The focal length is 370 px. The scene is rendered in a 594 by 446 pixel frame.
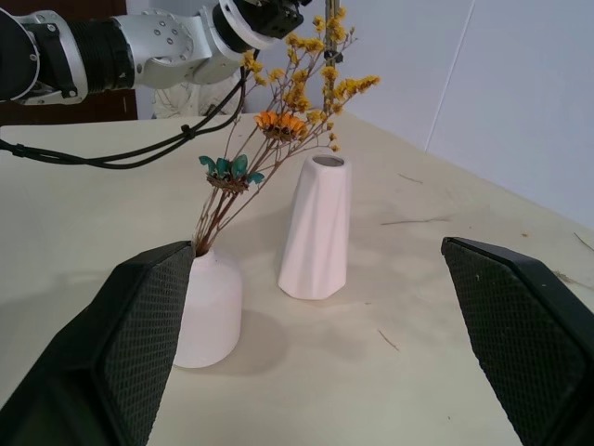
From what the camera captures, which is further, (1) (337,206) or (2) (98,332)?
(1) (337,206)

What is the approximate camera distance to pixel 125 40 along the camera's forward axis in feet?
0.92

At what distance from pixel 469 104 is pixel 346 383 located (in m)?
0.68

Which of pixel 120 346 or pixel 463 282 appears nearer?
pixel 120 346

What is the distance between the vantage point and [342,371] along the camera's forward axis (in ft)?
1.05

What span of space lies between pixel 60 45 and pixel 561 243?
0.67 metres

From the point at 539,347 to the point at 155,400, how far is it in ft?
0.24

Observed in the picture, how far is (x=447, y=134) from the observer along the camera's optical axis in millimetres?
819

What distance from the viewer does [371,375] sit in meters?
0.32

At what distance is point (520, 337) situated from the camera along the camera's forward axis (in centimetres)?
6.9

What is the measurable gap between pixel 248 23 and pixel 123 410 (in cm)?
31.6

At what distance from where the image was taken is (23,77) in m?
0.24

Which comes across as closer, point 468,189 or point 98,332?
point 98,332

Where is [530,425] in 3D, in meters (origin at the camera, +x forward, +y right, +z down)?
(0.067, 0.045, 0.038)

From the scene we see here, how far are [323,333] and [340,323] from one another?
0.072ft

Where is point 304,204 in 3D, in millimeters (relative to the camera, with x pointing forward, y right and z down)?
(340, 13, -15)

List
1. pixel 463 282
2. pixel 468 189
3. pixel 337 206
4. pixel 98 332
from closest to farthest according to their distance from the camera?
1. pixel 98 332
2. pixel 463 282
3. pixel 337 206
4. pixel 468 189

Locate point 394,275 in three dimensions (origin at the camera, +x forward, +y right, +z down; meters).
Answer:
(0.434, 0.124, 0.065)

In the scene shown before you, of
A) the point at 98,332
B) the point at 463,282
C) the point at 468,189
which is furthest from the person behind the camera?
the point at 468,189

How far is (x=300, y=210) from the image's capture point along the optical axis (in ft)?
1.13

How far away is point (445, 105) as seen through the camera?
2.656ft

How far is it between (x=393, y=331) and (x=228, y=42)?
1.031 feet

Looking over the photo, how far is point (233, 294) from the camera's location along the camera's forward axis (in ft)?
0.93
